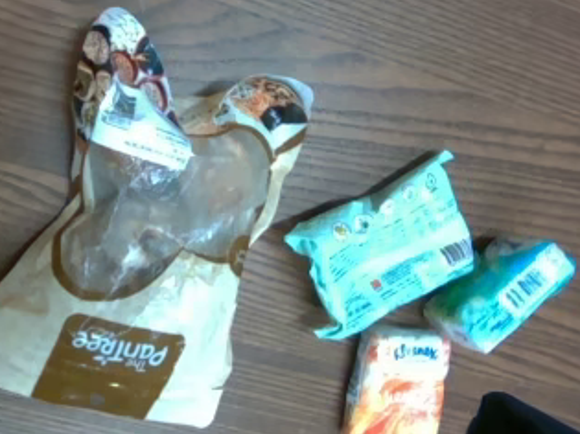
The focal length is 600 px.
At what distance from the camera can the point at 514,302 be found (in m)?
0.371

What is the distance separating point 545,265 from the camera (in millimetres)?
375

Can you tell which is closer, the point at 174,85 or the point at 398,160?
the point at 174,85

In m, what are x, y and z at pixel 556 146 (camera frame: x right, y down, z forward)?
(0.174, -0.048, 0.435)

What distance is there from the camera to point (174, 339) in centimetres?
32.4

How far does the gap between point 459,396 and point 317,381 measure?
103 millimetres

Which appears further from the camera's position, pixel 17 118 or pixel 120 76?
pixel 17 118

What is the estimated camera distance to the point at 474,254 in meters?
0.415

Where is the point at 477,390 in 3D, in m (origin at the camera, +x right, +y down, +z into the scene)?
(0.123, 0.117, 0.432)

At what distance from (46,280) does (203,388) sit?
117 millimetres

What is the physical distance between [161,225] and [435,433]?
0.219m

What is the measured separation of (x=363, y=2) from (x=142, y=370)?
256mm

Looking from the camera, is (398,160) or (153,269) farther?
(398,160)

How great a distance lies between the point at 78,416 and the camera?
33.9cm

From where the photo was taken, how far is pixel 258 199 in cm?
33.5

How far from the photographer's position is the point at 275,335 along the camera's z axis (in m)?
0.377

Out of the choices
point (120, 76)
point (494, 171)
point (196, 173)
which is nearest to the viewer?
point (120, 76)

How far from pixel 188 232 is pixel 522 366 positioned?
0.855 ft

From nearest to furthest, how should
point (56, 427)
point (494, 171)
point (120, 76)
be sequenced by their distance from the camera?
point (120, 76)
point (56, 427)
point (494, 171)

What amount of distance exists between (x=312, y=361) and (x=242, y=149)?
0.151 m

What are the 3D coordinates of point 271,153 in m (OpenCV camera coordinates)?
(-0.011, -0.034, 0.328)

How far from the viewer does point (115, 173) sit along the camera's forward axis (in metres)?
0.297

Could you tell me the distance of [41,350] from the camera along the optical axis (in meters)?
0.296
